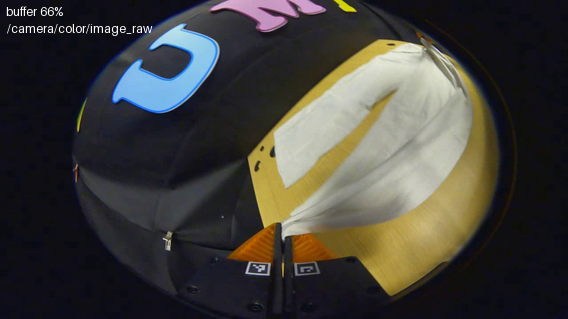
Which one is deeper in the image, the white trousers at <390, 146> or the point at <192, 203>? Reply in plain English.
Comparing the point at <192, 203> with the white trousers at <390, 146>, the object at greater depth is the point at <192, 203>.
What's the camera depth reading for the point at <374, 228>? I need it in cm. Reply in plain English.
Seen from the camera, the point at <374, 228> lies at a depth of 17.3 cm.
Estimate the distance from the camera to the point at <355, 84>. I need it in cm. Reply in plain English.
The point at <355, 84> is at a depth of 33.9 cm.
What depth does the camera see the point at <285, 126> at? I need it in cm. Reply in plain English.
Along the camera's viewing axis, the point at <285, 126> is 50.7 cm out.
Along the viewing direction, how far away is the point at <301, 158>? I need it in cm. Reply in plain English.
The depth at the point at <301, 158> is 37.3 cm.
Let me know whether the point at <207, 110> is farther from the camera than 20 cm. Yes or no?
yes
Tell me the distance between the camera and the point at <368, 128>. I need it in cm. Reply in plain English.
Along the camera's viewing axis, the point at <368, 128> is 26.4 cm out.
